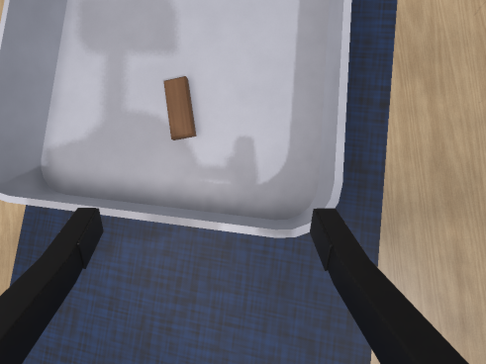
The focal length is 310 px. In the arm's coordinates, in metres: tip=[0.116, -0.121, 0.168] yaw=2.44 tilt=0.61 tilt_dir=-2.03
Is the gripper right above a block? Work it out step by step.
Block: at (180, 108)
Spot straight below the gripper: (234, 206)
Error right in the picture ≈ -0.042 m
Error up in the picture ≈ 0.078 m
Picture right, in the arm's axes = (cos(yaw), sin(yaw)) = (cos(2.44), sin(2.44)) = (-0.764, 0.645)
Picture up, in the arm's axes = (-sin(yaw), cos(yaw)) = (-0.645, -0.764)
Move = error right · picture right + error up · picture up = -0.042 · (-0.764, 0.645) + 0.078 · (-0.645, -0.764) = (-0.018, -0.087) m
New position = tip + move = (0.116, -0.121) + (-0.018, -0.087) = (0.098, -0.208) m
Length of the move = √((-0.018)² + (-0.087)²) = 0.089 m
Lined up (within 0.02 m)? 0.089 ≥ 0.02, so no
